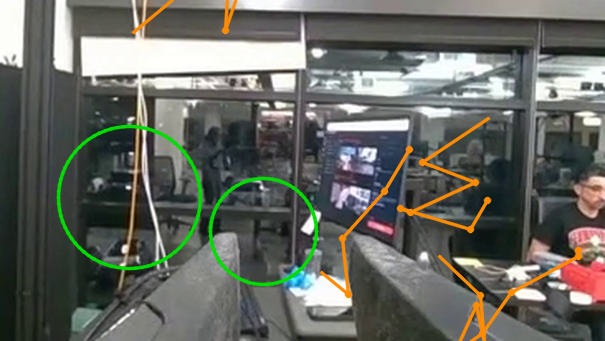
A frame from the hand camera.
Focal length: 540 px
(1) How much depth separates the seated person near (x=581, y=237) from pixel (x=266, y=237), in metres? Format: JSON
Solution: {"answer_m": 0.93}
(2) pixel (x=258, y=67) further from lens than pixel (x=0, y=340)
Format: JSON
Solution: {"answer": true}
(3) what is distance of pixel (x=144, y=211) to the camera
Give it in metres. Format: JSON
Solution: {"answer_m": 3.66}
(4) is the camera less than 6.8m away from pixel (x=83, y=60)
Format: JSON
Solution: {"answer": true}
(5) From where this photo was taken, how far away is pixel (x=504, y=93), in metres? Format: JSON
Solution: {"answer_m": 3.91}
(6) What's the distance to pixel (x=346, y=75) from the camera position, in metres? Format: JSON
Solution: {"answer_m": 3.87}
